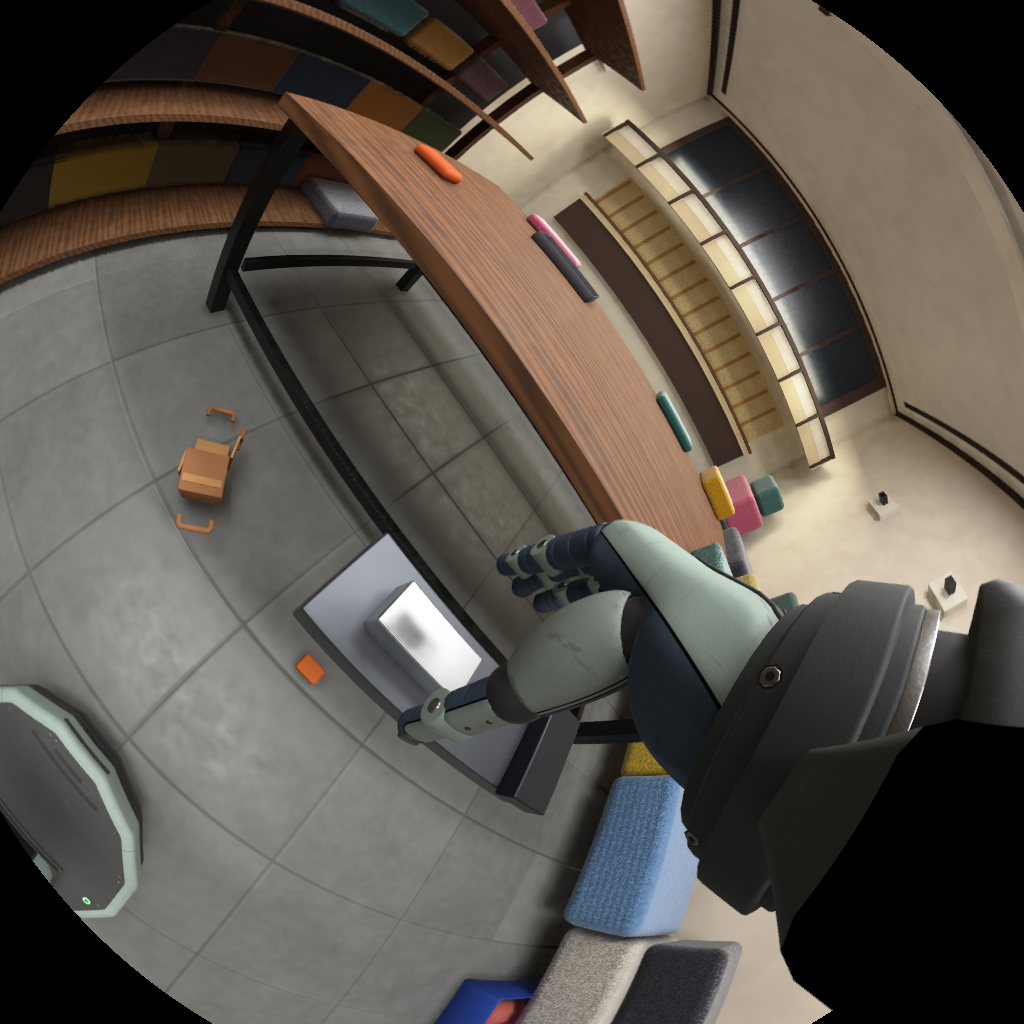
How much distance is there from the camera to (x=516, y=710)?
83 millimetres

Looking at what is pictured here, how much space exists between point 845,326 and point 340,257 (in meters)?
5.509

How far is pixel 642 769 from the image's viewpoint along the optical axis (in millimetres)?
1339

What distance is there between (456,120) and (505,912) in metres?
4.945

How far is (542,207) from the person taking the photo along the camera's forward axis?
145.66 inches

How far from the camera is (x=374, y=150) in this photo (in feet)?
1.659

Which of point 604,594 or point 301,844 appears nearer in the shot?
point 604,594

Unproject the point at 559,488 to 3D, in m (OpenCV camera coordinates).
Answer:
(0.316, -0.157, 2.364)

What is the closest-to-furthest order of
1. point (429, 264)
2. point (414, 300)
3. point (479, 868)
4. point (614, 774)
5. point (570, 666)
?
point (570, 666), point (429, 264), point (479, 868), point (614, 774), point (414, 300)

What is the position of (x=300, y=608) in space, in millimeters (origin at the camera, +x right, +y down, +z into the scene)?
(-114, 52, 165)

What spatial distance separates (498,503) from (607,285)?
3.952 m

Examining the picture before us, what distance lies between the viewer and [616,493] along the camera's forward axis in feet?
2.101

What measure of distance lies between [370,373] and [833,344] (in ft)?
17.443

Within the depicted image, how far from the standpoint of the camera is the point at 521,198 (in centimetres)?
356.6

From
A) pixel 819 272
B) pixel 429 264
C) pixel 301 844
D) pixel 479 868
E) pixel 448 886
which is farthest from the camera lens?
pixel 819 272

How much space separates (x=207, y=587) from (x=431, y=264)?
37.78 inches

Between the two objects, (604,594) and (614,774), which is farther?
(614,774)

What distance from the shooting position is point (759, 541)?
3.424m

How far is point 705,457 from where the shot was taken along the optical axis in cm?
462.7

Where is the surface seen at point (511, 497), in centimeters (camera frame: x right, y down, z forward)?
(-0.3, -7.8, 191.6)

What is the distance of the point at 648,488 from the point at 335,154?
109.8 centimetres

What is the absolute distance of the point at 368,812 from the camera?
0.756m

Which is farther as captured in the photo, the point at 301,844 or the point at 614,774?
the point at 614,774
